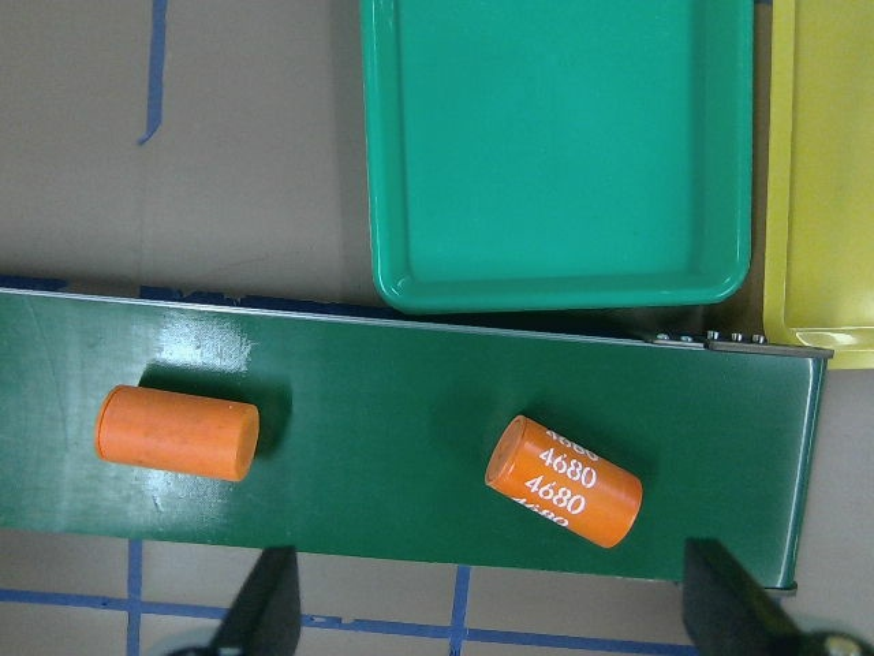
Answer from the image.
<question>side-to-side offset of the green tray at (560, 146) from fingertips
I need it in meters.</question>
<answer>right 0.070 meters</answer>
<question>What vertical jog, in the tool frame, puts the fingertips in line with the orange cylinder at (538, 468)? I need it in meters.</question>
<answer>down 0.045 meters</answer>
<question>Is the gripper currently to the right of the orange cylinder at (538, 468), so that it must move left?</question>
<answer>no</answer>
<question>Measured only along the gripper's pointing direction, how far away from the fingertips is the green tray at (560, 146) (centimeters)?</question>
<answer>around 29.4 centimeters</answer>
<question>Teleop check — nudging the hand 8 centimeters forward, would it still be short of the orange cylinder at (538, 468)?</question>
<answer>yes</answer>
